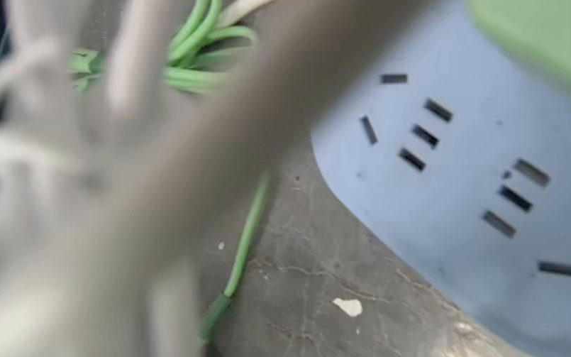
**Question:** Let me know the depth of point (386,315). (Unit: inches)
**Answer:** Roughly 6.0 inches.

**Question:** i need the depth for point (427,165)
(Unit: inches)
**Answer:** Roughly 4.4 inches.

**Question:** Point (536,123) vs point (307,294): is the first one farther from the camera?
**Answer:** Nope.

